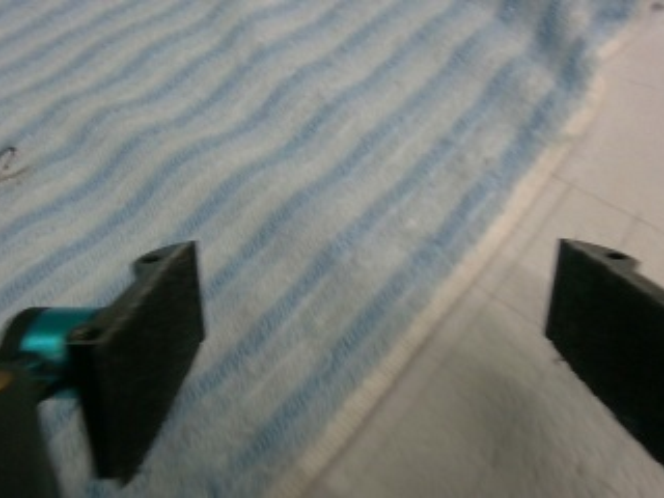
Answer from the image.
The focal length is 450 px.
**Judge whether the point at (285, 476) lies more than 0.06 m away from the camera.**
yes

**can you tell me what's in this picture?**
a blue and white striped cloth or rug lies on a pale tiled floor, with a gripper's dark jaws at either side.

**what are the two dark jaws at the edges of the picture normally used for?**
gripping and picking things up

**i need the depth for the cloth @ (303, 156)
In metres, please. Roughly is fine.**
0.14

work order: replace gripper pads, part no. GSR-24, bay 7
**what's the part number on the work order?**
the part number is GSR-24.

**Depth reading at the point at (63, 416)? In metres, please. Roughly is fine.**
0.09

**i need the depth for the point at (540, 360)
In metres, please. Roughly is fine.**
0.11

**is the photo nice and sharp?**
no, it's rather blurry and grainy.

